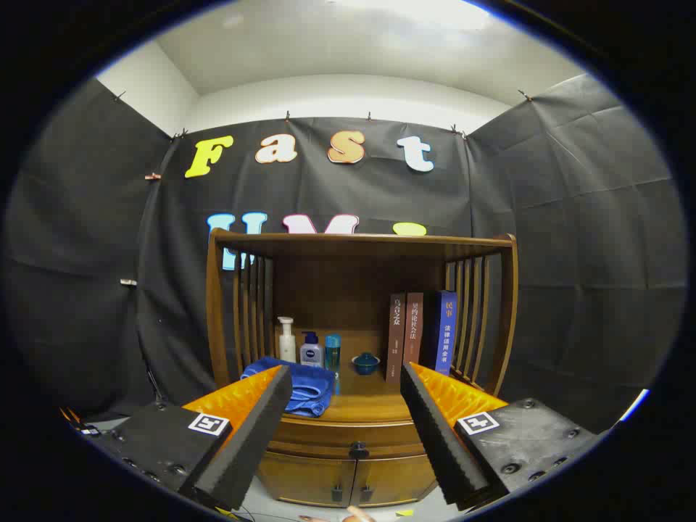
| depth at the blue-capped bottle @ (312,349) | 0.574 m. |
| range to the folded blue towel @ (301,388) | 0.385 m. |
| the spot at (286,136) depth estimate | 1.221 m. |
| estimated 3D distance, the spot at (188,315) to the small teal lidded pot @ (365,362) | 0.956 m. |
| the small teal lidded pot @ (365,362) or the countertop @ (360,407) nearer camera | The countertop. |
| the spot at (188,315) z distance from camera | 0.979 m. |
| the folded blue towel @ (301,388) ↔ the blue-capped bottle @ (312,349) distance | 0.190 m. |
